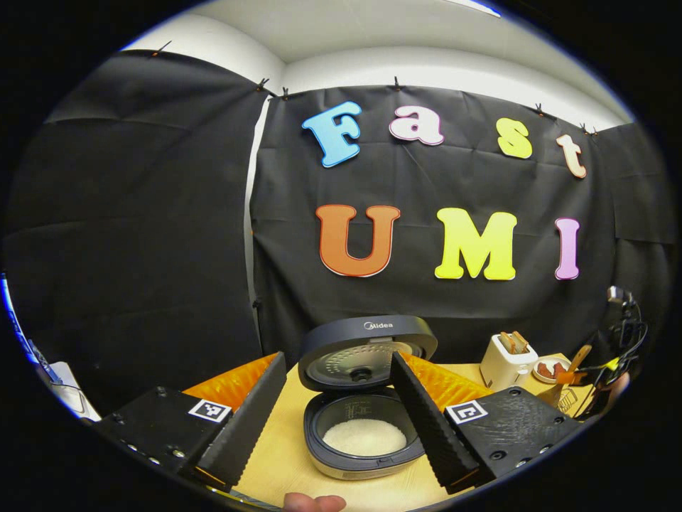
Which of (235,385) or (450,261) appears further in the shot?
(450,261)

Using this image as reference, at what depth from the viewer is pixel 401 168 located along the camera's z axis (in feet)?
2.545

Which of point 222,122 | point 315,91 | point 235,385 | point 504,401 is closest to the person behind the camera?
point 504,401

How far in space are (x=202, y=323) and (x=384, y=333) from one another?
0.674 metres

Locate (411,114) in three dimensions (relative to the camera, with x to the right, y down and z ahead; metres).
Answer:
(0.290, -0.679, 0.742)

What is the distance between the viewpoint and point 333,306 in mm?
827

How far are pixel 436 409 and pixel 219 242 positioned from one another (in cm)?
80.4

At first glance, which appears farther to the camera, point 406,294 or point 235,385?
point 406,294

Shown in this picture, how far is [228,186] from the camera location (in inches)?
28.40

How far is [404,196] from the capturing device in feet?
2.578

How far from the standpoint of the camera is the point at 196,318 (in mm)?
620

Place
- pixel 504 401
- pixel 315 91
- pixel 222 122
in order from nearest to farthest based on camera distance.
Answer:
pixel 504 401, pixel 222 122, pixel 315 91

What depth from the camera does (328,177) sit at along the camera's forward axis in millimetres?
832

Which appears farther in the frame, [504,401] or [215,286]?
[215,286]

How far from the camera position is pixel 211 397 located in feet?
0.241

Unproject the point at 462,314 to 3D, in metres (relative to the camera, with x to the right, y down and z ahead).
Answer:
(0.443, 0.242, 0.716)

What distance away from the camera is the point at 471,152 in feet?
2.288

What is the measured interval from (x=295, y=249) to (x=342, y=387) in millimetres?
613

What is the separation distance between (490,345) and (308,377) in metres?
0.586

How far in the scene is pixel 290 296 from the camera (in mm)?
867

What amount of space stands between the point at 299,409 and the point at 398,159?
97.0cm

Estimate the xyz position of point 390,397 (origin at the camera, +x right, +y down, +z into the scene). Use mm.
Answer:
(93, 309, 350)

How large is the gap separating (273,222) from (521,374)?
1.017 meters
